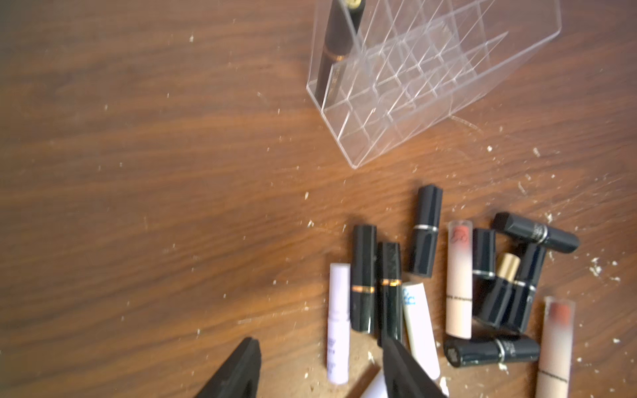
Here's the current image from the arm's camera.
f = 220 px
How far forward must the end effector still travel before its fingertips draw even with the white tube at 414,297? [inches] Answer in a sentence.
=> The white tube at 414,297 is 2.9 inches ahead.
How big is the sideways gap from the hand to the black gold-banded lipstick at 363,264, and which way? [inches] Tell me briefly.
=> Close to 1.4 inches right.
Where's the white tube at 414,297 relative to the claw, left or right? Answer in a sentence.
=> For the white tube at 414,297, it's right.
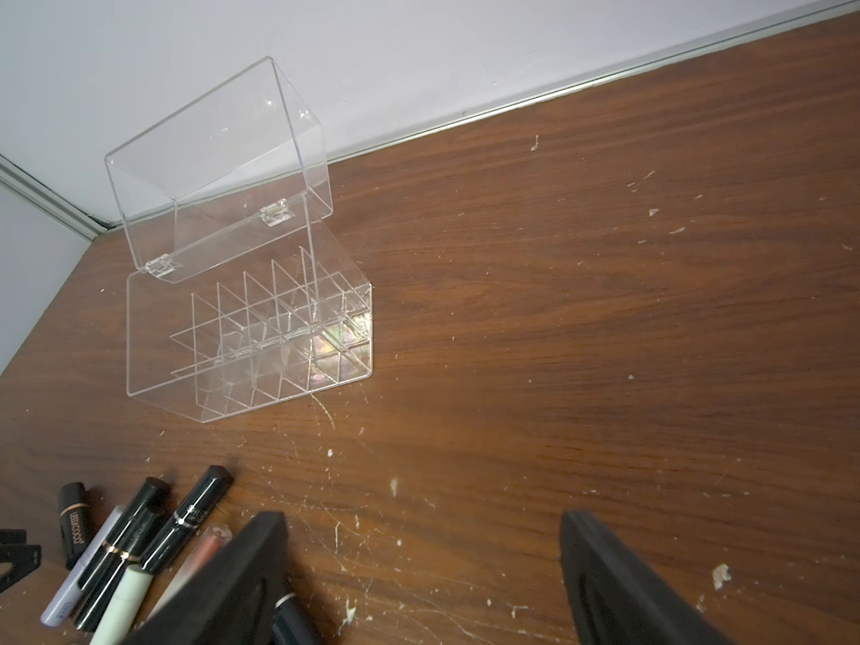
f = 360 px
How far forward must the end effector still travel before its fingertips draw even with the white tube at 122,601? [inches] Answer in a sentence.
=> The white tube at 122,601 is 3.3 inches ahead.
How big is the sideways gap from the hand to the white tube at 122,601, and which way? [inches] Tell me briefly.
=> Close to 8.1 inches left.
